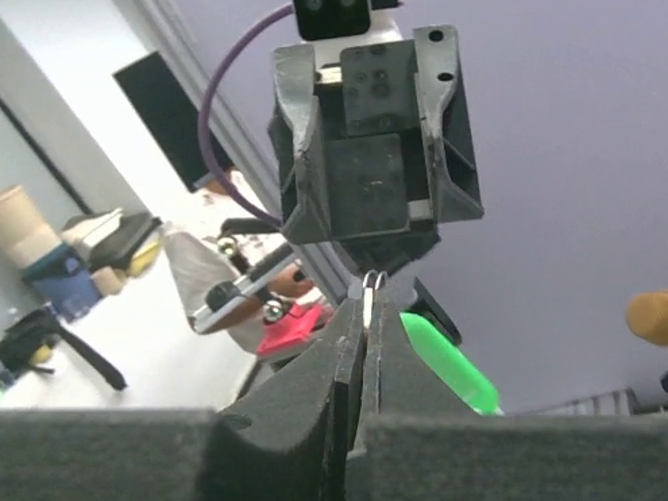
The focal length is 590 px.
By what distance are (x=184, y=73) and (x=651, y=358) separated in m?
0.718

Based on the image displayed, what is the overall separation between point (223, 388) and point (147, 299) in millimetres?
625

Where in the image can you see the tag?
[452,365]

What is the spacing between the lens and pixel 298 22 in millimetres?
316

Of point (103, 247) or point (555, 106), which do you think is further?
point (103, 247)

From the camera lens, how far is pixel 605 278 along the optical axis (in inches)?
28.79

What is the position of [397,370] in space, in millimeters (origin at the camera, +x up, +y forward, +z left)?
(-20, 96, -11)

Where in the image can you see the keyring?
[367,285]

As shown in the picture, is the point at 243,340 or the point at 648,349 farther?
the point at 243,340

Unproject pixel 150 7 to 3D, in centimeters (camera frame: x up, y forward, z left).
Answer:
(28.4, 69.9, 21.2)

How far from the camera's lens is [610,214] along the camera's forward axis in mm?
686

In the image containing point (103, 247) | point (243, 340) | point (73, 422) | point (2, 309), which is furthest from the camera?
point (103, 247)

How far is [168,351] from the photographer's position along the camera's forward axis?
300.2 cm

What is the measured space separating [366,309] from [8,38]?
130.69 inches

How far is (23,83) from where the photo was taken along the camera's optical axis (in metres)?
2.997

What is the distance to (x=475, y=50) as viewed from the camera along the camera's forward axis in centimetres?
64.6

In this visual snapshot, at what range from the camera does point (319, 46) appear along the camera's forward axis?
0.319 metres

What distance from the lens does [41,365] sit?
2.483 metres

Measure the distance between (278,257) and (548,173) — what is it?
1.622 feet
